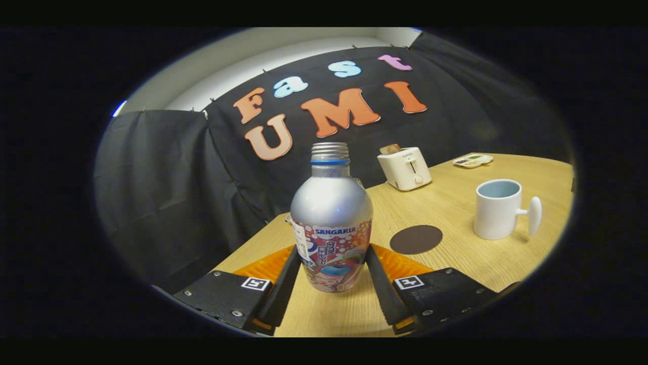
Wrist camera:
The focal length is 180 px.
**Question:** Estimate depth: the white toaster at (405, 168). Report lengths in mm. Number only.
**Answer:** 440

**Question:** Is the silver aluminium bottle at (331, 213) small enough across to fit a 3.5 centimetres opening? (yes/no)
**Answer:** No

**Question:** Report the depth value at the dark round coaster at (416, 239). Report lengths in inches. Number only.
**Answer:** 8.7

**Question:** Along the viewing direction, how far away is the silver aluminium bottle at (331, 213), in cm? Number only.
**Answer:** 10.2

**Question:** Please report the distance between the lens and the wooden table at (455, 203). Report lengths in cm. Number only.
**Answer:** 26.2

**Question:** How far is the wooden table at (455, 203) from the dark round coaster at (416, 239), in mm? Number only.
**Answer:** 141

